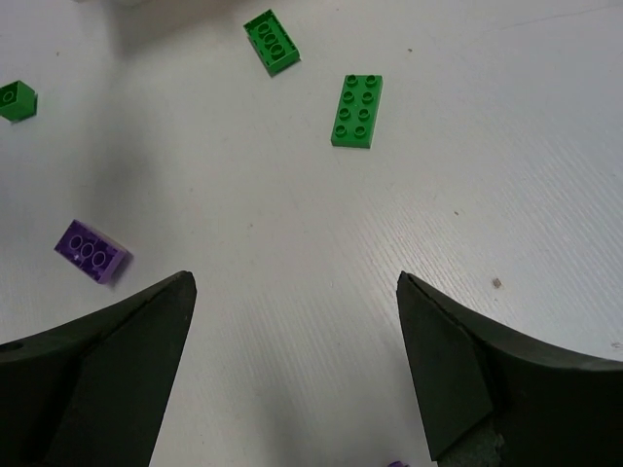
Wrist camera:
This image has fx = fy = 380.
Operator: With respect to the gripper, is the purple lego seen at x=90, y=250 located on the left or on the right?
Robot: left
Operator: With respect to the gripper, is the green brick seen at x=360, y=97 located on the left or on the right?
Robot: right
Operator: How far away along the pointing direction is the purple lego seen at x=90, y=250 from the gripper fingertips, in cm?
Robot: 11.2
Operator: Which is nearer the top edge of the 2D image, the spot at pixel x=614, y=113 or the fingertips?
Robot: the spot at pixel x=614, y=113
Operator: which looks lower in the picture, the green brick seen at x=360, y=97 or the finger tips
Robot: the finger tips
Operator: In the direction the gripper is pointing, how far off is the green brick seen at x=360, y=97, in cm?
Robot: 20.7
